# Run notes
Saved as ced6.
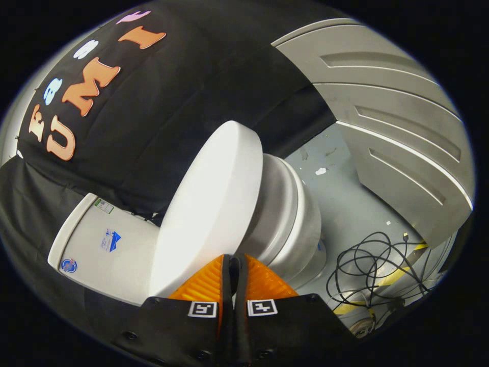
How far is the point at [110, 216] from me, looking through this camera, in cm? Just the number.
49.0
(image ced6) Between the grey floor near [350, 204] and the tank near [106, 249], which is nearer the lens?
tank
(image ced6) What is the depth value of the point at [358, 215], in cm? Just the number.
60.0
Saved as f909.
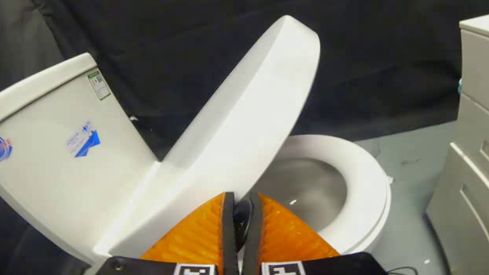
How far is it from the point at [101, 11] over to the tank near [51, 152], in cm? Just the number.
107.8
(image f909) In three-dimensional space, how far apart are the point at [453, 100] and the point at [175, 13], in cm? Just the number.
160.3
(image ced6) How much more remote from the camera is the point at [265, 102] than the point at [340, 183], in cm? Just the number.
21.5
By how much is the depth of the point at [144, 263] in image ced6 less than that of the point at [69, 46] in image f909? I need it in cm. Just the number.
72.0
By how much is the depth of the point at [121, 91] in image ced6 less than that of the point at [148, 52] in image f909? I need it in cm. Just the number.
53.5
